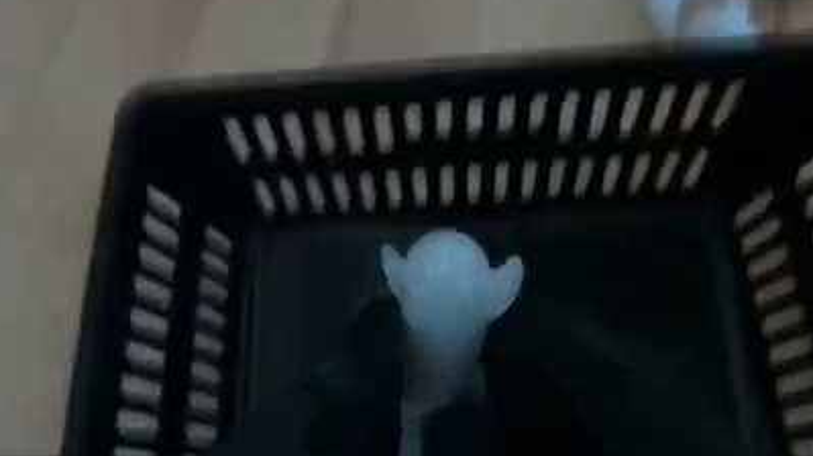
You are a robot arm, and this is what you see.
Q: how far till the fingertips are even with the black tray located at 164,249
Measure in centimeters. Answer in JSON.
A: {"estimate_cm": 4.5}
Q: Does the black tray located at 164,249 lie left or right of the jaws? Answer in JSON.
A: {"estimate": "left"}
